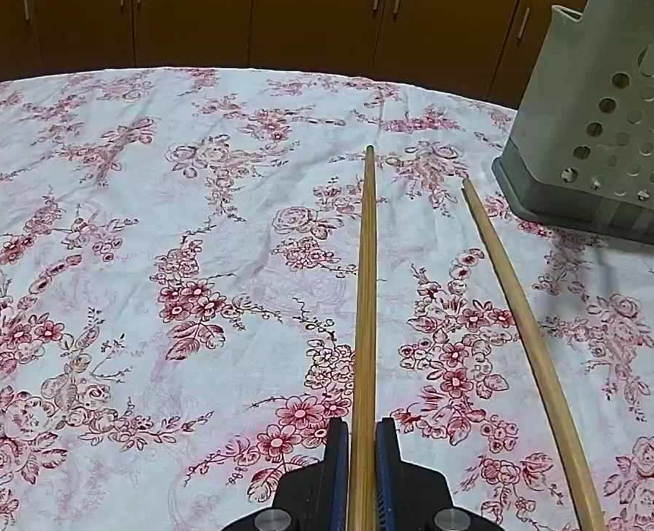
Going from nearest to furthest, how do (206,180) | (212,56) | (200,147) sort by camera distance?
(206,180) → (200,147) → (212,56)

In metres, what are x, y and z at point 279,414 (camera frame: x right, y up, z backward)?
(-0.015, -0.044, -0.130)

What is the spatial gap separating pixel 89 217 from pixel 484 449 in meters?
0.186

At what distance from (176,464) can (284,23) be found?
4.399 feet

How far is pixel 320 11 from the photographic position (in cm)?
117.7

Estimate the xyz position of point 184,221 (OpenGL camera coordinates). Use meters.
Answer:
(-0.061, 0.020, -0.188)

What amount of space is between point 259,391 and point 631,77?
0.201 metres

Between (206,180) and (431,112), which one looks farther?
(431,112)

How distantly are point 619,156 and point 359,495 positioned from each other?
0.658ft

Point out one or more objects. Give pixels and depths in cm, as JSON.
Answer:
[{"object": "floral tablecloth", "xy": [32, 299], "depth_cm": 15.0}]

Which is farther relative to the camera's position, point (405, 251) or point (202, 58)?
point (202, 58)

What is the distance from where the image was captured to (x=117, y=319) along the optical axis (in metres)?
0.148

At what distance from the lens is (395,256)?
0.612ft

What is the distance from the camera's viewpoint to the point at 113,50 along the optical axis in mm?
1236

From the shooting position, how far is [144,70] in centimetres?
31.3

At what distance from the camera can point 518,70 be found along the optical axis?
4.116ft

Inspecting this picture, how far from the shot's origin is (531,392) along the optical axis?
5.67 inches

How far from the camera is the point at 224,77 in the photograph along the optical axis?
0.306 meters
